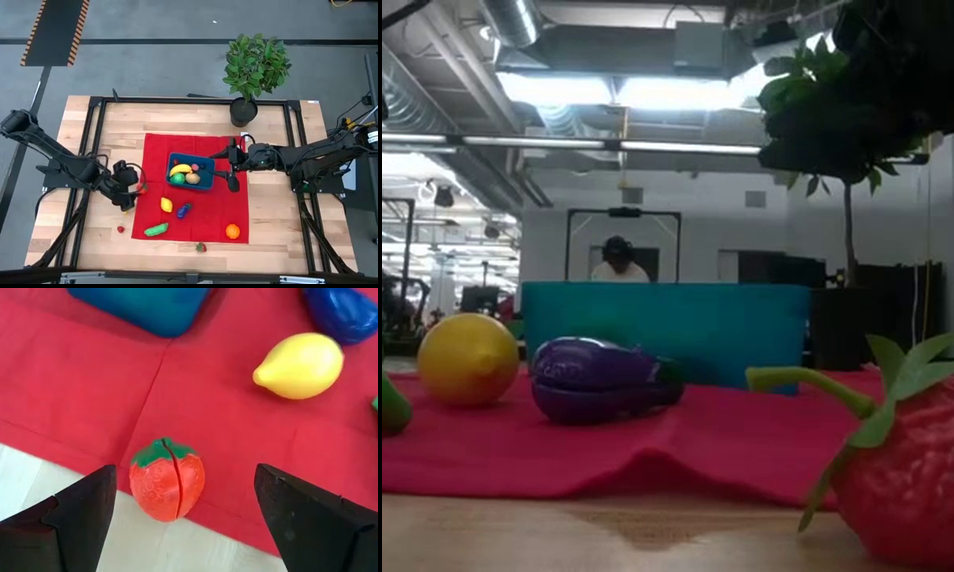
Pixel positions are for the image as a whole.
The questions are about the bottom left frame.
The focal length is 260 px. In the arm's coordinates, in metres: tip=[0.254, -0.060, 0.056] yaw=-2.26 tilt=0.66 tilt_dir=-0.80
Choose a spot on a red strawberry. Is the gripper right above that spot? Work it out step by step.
Red strawberry: at (166, 478)
Where the gripper would land: (173, 482)
Offset right in the picture ≈ -0.004 m
Offset up in the picture ≈ 0.002 m
Picture right, in the arm's axes = (cos(yaw), sin(yaw)) = (cos(-2.26), sin(-2.26)) = (-0.636, -0.772)
Picture up, in the arm's axes = (-sin(yaw), cos(yaw)) = (0.772, -0.636)
Move = offset right × picture right + offset up × picture up = -0.004 × (-0.636, -0.772) + 0.002 × (0.772, -0.636) = (0.004, 0.002) m
New position = tip + move = (0.254, -0.060) + (0.004, 0.002) = (0.258, -0.058) m
Distance to move = √(0.004² + 0.002²) = 0.004 m
Lined up (within 0.02 m)? 0.004 < 0.02, so yes
